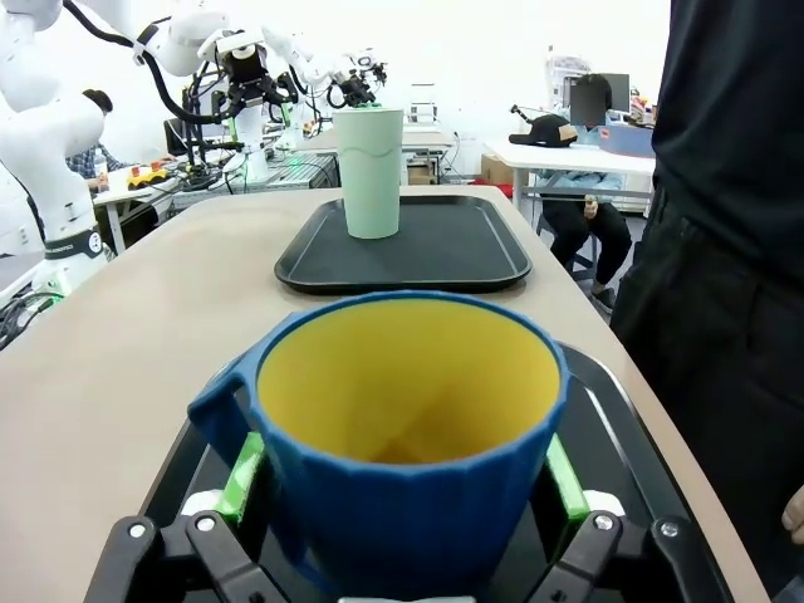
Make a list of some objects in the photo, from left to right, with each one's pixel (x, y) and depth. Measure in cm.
white table: [97, 395], 29.4 cm
white table: [117, 200], 163.7 cm
computer monitor: [173, 130], 352.2 cm
light green cup: [369, 138], 49.8 cm
cardboard box: [418, 180], 358.8 cm
black tray: [454, 244], 53.9 cm
cardboard box: [494, 171], 422.4 cm
white table: [523, 160], 119.7 cm
black cap: [550, 131], 143.4 cm
black tray: [608, 449], 23.5 cm

